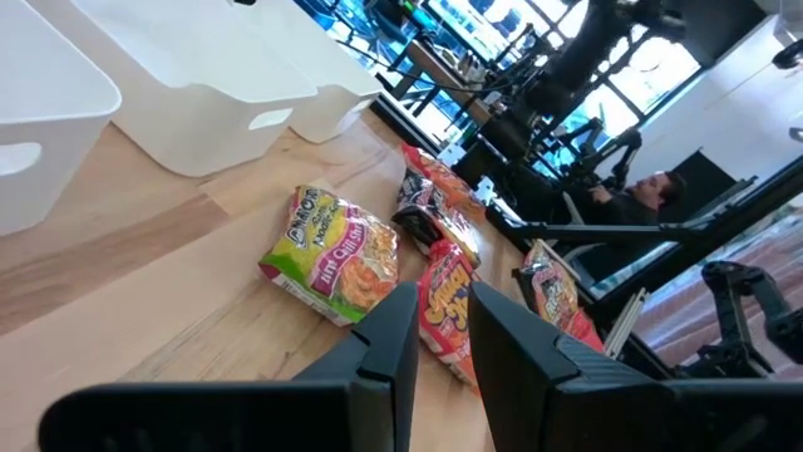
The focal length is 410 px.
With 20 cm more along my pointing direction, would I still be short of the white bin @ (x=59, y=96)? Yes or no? No.
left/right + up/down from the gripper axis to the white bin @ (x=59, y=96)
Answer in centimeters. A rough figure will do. Left 18 cm / up 5 cm.
